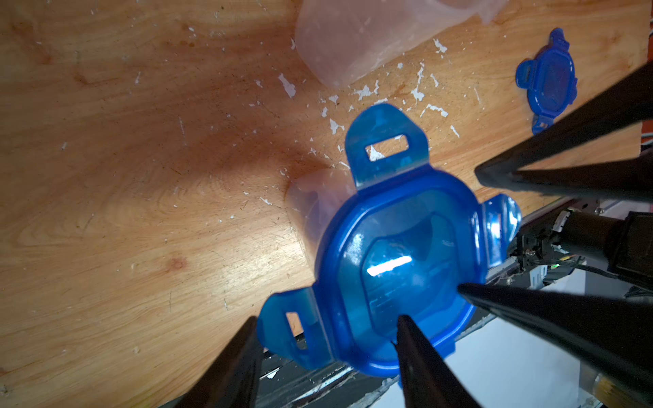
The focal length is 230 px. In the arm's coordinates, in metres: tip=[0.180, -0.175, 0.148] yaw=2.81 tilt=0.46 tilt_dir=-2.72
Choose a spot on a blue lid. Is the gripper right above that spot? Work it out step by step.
Blue lid: pixel (545, 75)
Going straight down, the gripper lands at: (330, 326)
Error right in the image ≈ 0.348 m
Error up in the image ≈ 0.163 m
Image right, in the arm's axes = (cos(yaw), sin(yaw)) = (cos(2.81), sin(2.81)) = (-0.946, 0.326)
Image up, in the arm's axes = (-sin(yaw), cos(yaw)) = (-0.326, -0.946)
Move = error right × image right + error up × image up = 0.348 × (-0.946, 0.326) + 0.163 × (-0.326, -0.946) = (-0.382, -0.041) m
Goal = tip + move = (0.180, -0.175) + (-0.382, -0.041) = (-0.202, -0.216) m
Length of the move = √((-0.382)² + (-0.041)²) = 0.384 m
Lined up (within 0.02 m)? 0.384 ≥ 0.02, so no
